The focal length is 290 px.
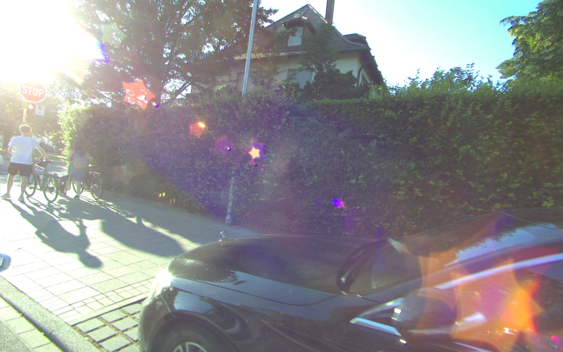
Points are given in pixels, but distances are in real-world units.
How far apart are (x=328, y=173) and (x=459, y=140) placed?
2279 mm

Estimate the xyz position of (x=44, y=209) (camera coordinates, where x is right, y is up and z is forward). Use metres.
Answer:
(-5.57, -0.57, 6.76)

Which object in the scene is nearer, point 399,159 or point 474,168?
point 474,168

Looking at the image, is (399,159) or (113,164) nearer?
(399,159)

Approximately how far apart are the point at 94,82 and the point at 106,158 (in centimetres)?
499

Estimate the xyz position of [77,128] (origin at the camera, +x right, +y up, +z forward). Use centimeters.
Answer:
(-746, 192, 1051)

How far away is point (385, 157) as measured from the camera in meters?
5.14

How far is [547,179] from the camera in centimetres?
402

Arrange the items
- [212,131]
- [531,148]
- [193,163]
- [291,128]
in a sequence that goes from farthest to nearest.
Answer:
[193,163]
[212,131]
[291,128]
[531,148]

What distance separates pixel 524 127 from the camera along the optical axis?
161 inches

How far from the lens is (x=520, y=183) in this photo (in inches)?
164

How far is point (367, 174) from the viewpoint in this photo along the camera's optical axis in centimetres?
527

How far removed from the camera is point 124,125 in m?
9.27

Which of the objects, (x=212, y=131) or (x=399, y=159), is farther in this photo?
(x=212, y=131)

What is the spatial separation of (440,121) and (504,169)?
1111 mm

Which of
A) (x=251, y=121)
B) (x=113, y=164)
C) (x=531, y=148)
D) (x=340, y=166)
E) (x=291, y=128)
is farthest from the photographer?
(x=113, y=164)

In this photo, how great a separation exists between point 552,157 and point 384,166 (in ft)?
7.33

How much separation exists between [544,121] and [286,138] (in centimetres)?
425

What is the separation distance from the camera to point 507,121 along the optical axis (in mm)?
4183

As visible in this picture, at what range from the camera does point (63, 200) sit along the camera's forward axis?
8080 mm

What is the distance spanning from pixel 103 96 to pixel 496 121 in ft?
48.8

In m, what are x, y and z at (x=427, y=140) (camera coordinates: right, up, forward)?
(2.37, 0.69, 4.75)

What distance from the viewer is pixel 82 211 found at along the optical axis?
6.93 meters
